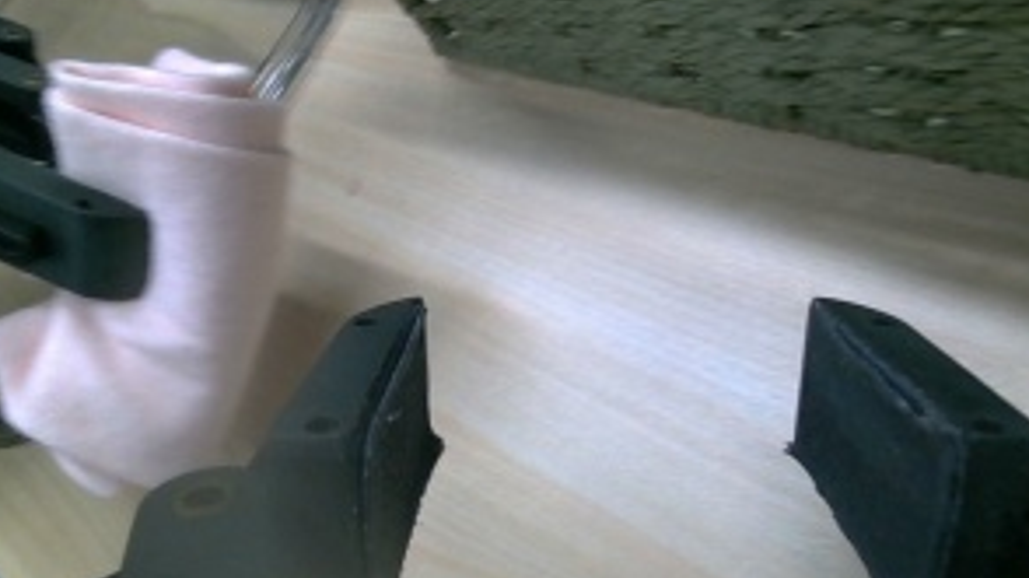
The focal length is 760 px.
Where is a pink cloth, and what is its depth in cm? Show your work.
Pixel: (120, 373)
Edges: (83, 480), (195, 60)
Size in the image = sqrt((195 - 83)^2 + (480 - 60)^2) = 435 px
True size ≈ 9.5 cm
Depth = focal length * true size / size in the image = 760 * 9.5 / 435 = 16.6 cm
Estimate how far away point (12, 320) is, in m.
0.165
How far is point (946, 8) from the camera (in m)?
0.116
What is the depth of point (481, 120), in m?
0.213
